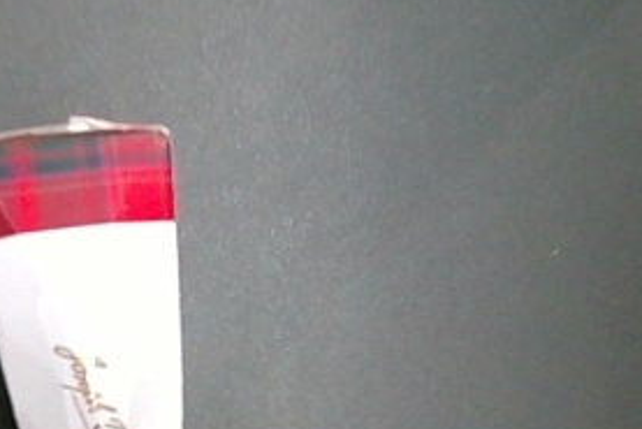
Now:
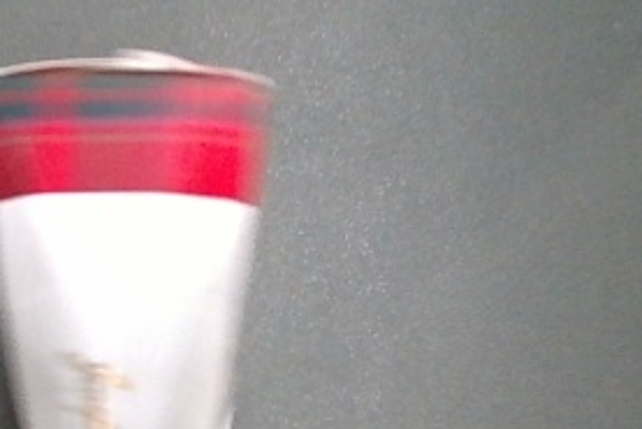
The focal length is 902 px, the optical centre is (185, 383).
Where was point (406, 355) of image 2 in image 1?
[311, 359]
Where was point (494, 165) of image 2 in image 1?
[385, 201]
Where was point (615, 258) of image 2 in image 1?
[484, 280]
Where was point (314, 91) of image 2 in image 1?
[235, 136]
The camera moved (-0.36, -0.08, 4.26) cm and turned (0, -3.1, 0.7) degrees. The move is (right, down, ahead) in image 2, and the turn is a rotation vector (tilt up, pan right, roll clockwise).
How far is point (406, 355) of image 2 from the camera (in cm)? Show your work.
In image 1: (311, 359)
Lens distortion: small
Corrected for the turn = (311, 359) rotated by (0, 3.1, -0.7) degrees = (361, 357)
Parallax in x = 361 - 406 = -45 px
Pixels from centre = 361 - 185 = 176 px
Depth = (focal length * move right - pixels from centre * move ahead) / parallax = (902 * (-0.36) - 176 * 4.26) / (-45) = (-324.72 - 749.76) / (-45) = -1074.48 / (-45) = 23.9 cm
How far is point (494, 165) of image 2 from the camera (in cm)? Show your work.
In image 1: (385, 201)
Lens distortion: small
Corrected for the turn = (385, 201) rotated by (0, 3.1, -0.7) degrees = (435, 196)
Parallax in x = 435 - 494 = -59 px
Pixels from centre = 435 - 185 = 250 px
Depth = (focal length * move right - pixels from centre * move ahead) / parallax = (902 * (-0.36) - 250 * 4.26) / (-59) = (-324.72 - 1065) / (-59) = -1389.72 / (-59) = 23.6 cm
